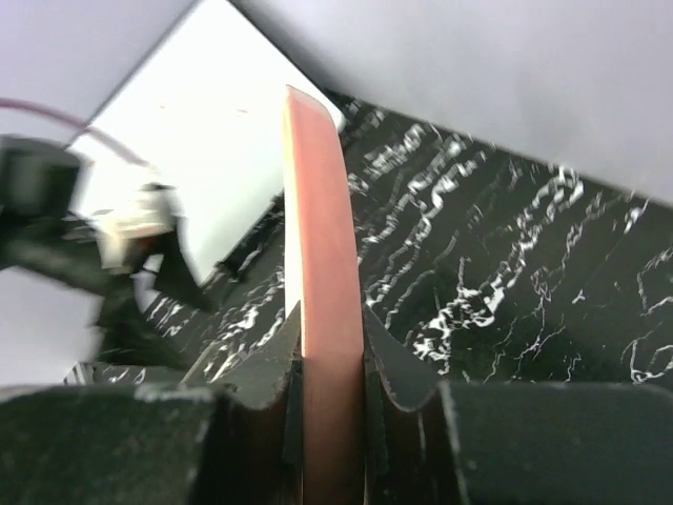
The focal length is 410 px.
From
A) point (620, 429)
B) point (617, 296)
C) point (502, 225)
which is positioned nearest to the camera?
point (620, 429)

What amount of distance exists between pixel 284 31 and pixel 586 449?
2.559 ft

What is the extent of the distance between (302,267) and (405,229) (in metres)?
0.485

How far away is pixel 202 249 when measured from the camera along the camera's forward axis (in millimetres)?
687

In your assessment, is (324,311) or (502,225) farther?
(502,225)

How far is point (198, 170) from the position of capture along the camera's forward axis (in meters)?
0.670

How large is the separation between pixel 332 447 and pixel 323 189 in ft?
0.203

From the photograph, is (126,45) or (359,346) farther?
(126,45)

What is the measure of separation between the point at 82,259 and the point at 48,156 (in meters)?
0.092

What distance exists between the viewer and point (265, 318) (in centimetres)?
63.1

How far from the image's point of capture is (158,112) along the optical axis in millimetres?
645

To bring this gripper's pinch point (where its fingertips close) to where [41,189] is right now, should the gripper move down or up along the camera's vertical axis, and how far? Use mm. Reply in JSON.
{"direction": "up", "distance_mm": 76}

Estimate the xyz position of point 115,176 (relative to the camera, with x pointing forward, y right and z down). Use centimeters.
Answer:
(64.6, -35.7, -12.8)

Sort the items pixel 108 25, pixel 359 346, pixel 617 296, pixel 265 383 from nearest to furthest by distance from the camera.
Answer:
1. pixel 265 383
2. pixel 359 346
3. pixel 617 296
4. pixel 108 25

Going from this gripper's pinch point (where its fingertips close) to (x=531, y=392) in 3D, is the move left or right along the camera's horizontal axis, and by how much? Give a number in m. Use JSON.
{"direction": "right", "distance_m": 0.017}

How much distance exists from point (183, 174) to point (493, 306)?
20.08 inches

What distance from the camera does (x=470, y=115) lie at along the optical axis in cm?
53.6

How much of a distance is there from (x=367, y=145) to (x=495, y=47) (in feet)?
0.999

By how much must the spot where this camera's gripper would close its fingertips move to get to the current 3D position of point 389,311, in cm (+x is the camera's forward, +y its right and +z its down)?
(38.0, 6.5, 5.1)

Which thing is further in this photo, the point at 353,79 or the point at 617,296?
the point at 353,79

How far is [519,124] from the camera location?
481 millimetres

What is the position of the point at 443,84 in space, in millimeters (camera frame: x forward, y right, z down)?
(517, 129, -217)

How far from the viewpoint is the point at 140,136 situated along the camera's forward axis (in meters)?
0.645

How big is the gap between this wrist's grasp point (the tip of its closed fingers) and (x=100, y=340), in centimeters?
31.1

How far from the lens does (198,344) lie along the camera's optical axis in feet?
2.240

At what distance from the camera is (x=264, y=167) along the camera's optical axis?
0.690 meters

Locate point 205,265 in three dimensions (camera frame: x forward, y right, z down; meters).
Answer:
(0.692, -0.227, 0.015)
